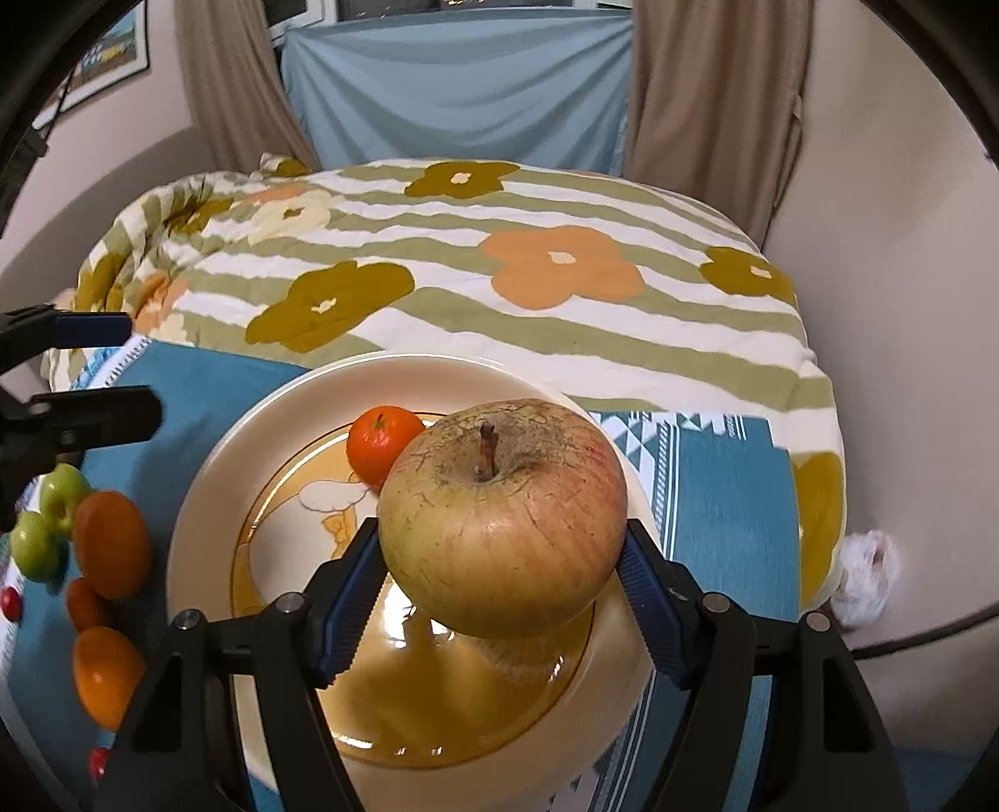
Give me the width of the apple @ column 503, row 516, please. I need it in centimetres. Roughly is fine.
Approximately 6 cm
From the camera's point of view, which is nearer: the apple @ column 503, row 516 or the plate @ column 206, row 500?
The apple
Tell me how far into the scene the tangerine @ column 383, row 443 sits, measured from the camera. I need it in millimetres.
Approximately 150 mm
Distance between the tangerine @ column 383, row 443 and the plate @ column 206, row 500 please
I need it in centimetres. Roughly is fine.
Approximately 9 cm
